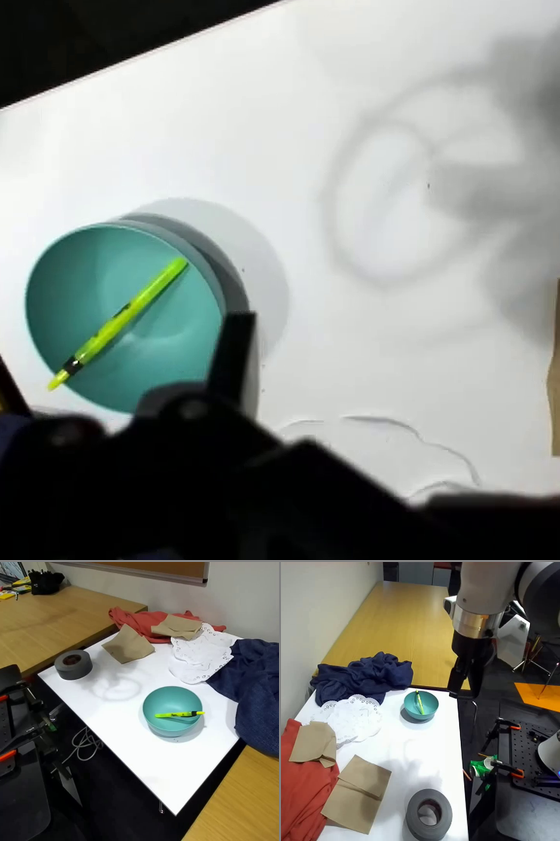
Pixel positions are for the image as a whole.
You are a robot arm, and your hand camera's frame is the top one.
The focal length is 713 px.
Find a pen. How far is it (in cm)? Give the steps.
Location: (115, 327)
Edge pixels: (49, 389), (184, 259)
Apparent size = √((184 − 49)² + (389 − 259)²) = 187 px
Actual size ≈ 16.5 cm
Distance = focal length × actual size ÷ apparent size = 713 × 16.5 ÷ 187 = 62.9 cm
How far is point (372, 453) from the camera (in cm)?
67.0
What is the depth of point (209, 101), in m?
0.571
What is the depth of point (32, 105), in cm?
58.4
